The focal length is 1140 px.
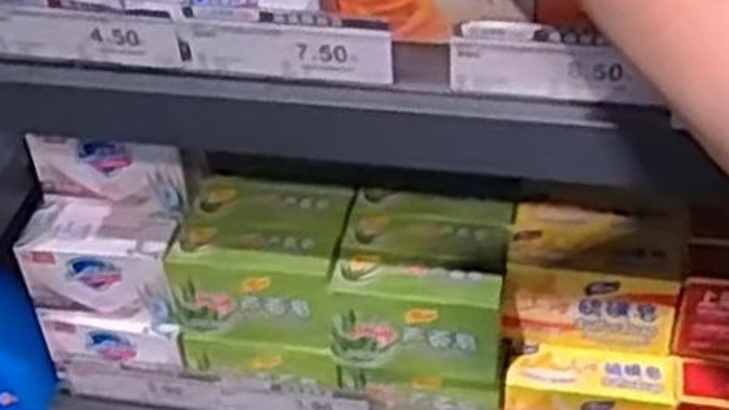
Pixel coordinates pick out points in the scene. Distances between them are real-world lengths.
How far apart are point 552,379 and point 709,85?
336mm

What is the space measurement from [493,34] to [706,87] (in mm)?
161

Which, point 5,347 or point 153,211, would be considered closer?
point 153,211

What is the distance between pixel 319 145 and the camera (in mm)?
614

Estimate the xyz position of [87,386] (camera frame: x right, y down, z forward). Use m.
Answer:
(-0.184, 0.120, 0.752)

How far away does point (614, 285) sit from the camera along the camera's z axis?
0.658 metres

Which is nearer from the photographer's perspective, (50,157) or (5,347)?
(50,157)

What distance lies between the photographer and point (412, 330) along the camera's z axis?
65.7 centimetres

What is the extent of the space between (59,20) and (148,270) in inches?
7.41

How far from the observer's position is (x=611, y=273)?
2.157ft

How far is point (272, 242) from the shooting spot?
0.687 metres

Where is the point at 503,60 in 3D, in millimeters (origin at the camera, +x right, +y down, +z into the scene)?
(65, -67, 529)

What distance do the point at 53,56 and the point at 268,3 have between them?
0.404 feet

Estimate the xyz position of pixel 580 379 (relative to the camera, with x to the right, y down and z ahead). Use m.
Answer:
(0.128, 0.103, 0.672)

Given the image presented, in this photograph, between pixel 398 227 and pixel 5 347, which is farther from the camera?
pixel 5 347

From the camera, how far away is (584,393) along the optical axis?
26.33 inches

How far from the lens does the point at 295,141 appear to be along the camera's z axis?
24.22 inches

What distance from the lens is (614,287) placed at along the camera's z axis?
2.160ft

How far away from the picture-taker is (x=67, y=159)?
0.712 meters

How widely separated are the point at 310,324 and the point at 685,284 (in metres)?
0.221
